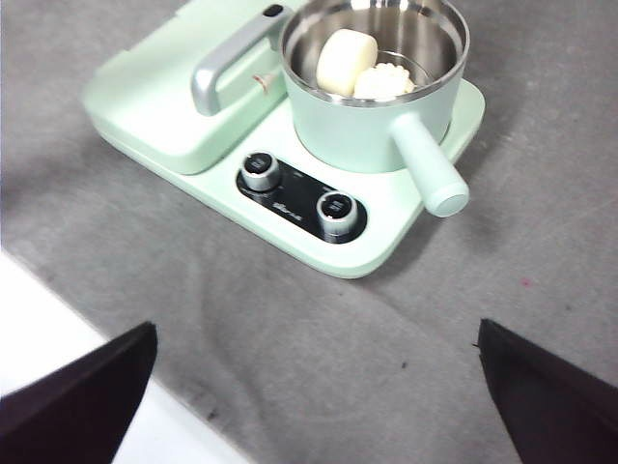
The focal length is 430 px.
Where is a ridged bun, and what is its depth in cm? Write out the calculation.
Position in the image: (385, 81)
Opposite edges: (356, 81), (411, 81)
Apparent size = 411 − 356 = 55 px
True size ≈ 4.8 cm
Distance from the camera = focal length × true size / apparent size = 430 × 4.8 / 55 = 37.5 cm
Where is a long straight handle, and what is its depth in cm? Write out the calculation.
Position in the image: (430, 164)
Opposite edges: (407, 114), (454, 213)
Apparent size = √((454 − 407)² + (213 − 114)²) = 110 px
True size ≈ 8.6 cm
Distance from the camera = focal length × true size / apparent size = 430 × 8.6 / 110 = 33.6 cm
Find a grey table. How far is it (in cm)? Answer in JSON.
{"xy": [291, 367], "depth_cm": 36.4}
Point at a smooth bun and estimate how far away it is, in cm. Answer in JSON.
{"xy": [345, 60], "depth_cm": 38.5}
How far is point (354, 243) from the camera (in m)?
0.36
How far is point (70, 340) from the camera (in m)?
0.39
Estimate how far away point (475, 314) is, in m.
0.38
